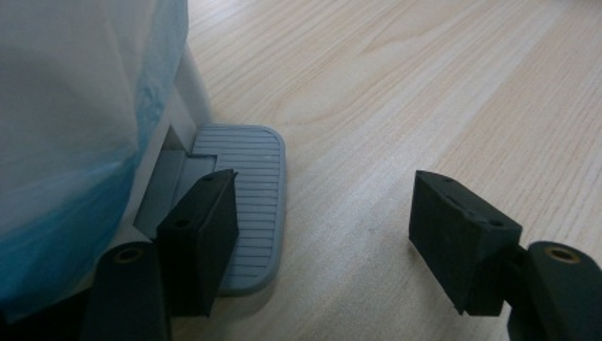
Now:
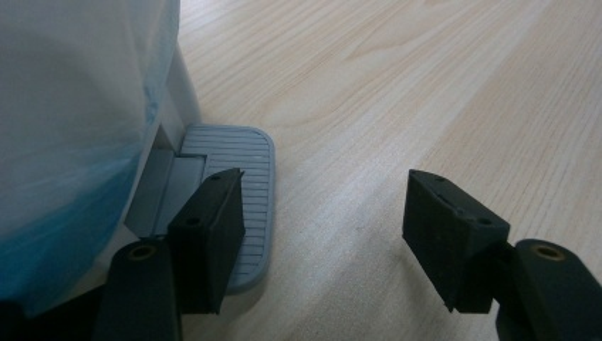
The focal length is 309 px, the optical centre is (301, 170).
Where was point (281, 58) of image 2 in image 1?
[295, 54]
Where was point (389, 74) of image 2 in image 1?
[407, 67]
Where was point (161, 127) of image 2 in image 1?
[171, 127]
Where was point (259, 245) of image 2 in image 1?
[267, 246]
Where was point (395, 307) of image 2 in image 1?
[408, 313]
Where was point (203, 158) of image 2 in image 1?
[214, 158]
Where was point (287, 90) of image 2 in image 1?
[300, 86]
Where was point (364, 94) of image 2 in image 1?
[379, 89]
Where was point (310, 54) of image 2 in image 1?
[324, 49]
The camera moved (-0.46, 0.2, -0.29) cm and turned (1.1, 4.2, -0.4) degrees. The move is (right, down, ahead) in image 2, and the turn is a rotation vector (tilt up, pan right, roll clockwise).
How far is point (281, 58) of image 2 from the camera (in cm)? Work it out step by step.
In image 1: (295, 54)
Lens distortion: small
Without the rotation = (295, 54) rotated by (-1.1, -4.2, 0.4) degrees = (273, 60)
Parallax in x = 273 - 281 = -8 px, too small to triangulate
Depth by eye: about 18.5 cm
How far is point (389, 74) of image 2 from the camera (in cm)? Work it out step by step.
In image 1: (407, 67)
Lens distortion: small
Without the rotation = (407, 67) rotated by (-1.1, -4.2, 0.4) degrees = (382, 76)
Parallax in x = 382 - 389 = -7 px, too small to triangulate
Depth by eye: about 17.3 cm
